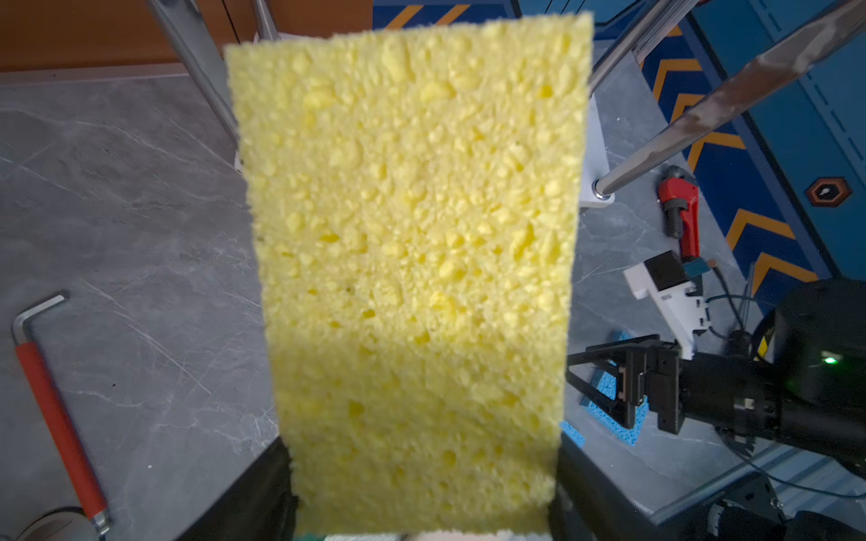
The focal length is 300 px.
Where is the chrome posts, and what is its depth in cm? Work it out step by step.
Position in the image: (731, 94)
Endpoints: (723, 83), (741, 113)
Size in pixels = sqrt((741 - 723)**2 + (113 - 83)**2) = 35 px
Actual size ~ 3.1 cm
Depth = focal length * actual size / size in pixels = 300 * 3.1 / 35 = 26.6 cm
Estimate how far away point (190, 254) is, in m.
0.37
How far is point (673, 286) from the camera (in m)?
0.28
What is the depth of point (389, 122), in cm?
6.3
